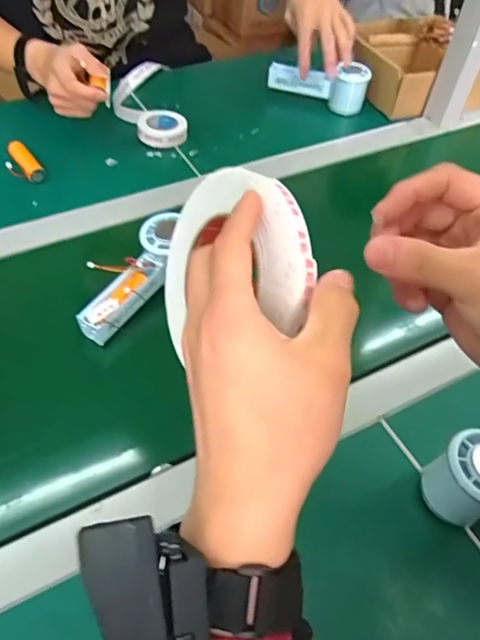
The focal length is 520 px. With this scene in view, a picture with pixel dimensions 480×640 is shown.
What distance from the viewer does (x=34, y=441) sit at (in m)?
1.036

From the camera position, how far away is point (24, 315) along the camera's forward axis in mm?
1015

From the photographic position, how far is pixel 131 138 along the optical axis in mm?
715

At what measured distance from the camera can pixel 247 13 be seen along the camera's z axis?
1426 mm

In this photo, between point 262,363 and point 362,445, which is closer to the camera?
point 262,363

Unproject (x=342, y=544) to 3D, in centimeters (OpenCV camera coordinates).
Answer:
(7.9, 17.4, 40.0)

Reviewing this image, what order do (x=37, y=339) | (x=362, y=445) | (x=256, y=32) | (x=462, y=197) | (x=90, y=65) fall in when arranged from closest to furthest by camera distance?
(x=462, y=197)
(x=362, y=445)
(x=90, y=65)
(x=37, y=339)
(x=256, y=32)

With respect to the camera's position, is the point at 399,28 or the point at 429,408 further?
the point at 399,28

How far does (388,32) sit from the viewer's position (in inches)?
31.73

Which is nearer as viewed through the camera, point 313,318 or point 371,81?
point 313,318

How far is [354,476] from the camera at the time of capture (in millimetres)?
431

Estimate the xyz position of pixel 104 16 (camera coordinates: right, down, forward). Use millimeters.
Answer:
(-205, -459, 780)

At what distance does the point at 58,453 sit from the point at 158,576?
93.1 cm

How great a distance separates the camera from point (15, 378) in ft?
3.362

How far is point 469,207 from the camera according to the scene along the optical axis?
0.894ft

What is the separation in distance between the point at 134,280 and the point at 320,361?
327 mm

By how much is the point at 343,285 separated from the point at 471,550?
10.59 inches

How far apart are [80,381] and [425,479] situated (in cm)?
80.2

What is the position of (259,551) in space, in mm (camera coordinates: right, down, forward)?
(8, 93, 207)

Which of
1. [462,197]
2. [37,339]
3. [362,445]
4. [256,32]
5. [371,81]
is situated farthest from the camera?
[256,32]

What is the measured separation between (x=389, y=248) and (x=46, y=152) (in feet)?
1.853

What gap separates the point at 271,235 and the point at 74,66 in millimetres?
496

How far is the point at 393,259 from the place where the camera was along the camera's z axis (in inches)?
10.52
